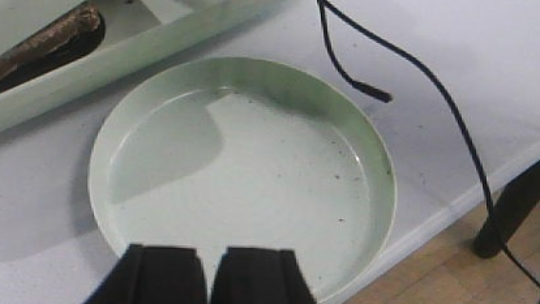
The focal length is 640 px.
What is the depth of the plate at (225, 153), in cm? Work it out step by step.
Physical size ≈ 18.5 cm
Edge pixels: (94, 143), (394, 200)
Apparent size = √((394 − 94)² + (200 − 143)²) = 305 px
Distance from the camera = focal length × physical size / apparent size = 640 × 18.5 / 305 = 38.8 cm
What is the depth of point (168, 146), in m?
0.411
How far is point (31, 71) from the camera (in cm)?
37.0
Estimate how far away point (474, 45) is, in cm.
48.9
